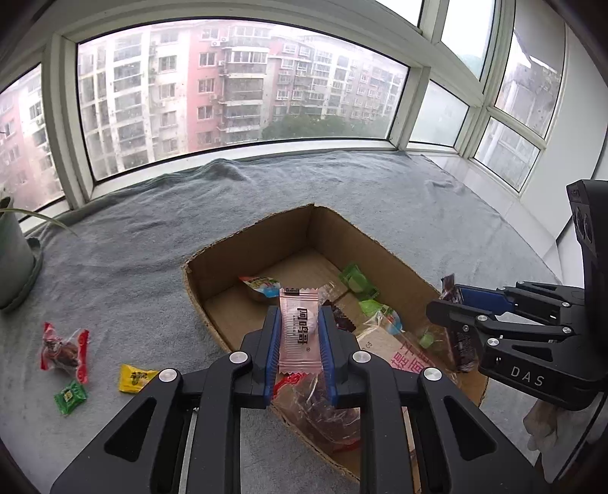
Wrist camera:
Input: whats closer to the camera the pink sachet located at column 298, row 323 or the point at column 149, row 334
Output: pink sachet located at column 298, row 323
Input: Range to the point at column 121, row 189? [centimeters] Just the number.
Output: 32.2
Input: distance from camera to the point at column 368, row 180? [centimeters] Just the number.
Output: 47.8
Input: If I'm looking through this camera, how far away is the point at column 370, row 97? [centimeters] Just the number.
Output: 54.0
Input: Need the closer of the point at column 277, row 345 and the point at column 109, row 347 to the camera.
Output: point at column 277, row 345
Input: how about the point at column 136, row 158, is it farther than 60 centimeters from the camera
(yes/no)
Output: no
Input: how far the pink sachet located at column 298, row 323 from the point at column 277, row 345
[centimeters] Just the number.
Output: 2.5
